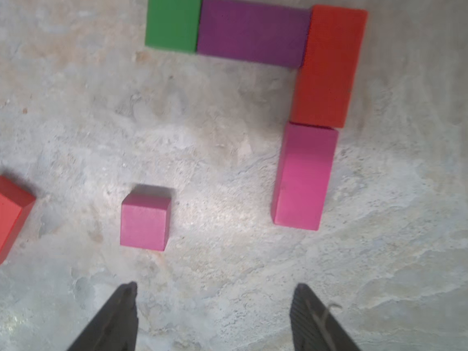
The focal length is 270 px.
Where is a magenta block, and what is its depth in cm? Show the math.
Pixel: (309, 142)
Endpoints: (293, 227), (312, 126)
Span in pixels = sqrt((312 - 293)**2 + (227 - 126)**2) = 103 px
True span ~ 6.0 cm
Depth = focal length * true span / span in pixels = 270 * 6.0 / 103 = 15.7 cm
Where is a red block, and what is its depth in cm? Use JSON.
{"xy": [4, 203], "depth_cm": 18.6}
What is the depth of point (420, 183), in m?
0.178
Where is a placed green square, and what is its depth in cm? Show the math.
Pixel: (173, 4)
Endpoints: (147, 16), (198, 22)
Span in pixels = sqrt((198 - 147)**2 + (22 - 16)**2) = 51 px
True span ~ 3.0 cm
Depth = focal length * true span / span in pixels = 270 * 3.0 / 51 = 15.9 cm
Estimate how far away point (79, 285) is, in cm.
21.2
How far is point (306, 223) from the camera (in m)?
0.173
